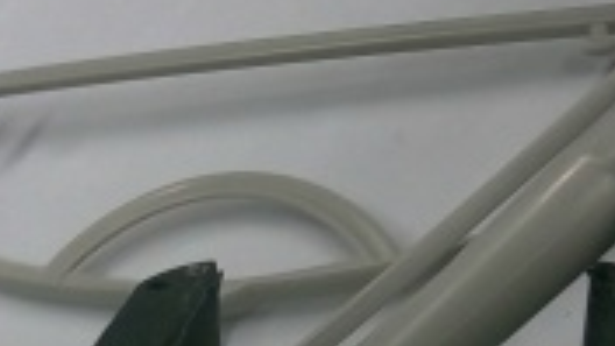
Judging by depth only, is point [466, 193] nearer to the viewer than point [295, 26]? (Y/N) Y
What is the Euclidean distance between point [134, 162] and point [543, 36] (millimetres)? 155 millimetres
Would you say point [543, 36] or point [386, 340] is farther from the camera? point [543, 36]
What's the straight distance from point [386, 340] over to point [295, 26] (millimetres)? 234 millimetres
Estimate depth: point [134, 162]. (in millimetres) 292 millimetres
Find the distance between point [379, 29] and point [466, 193]. (in millimetres) 84 millimetres
Give me the depth of point [379, 29]. (in millimetres) 285 millimetres
What depth would a depth sensor at the camera report for point [1, 218] (millimetres)? 296 millimetres
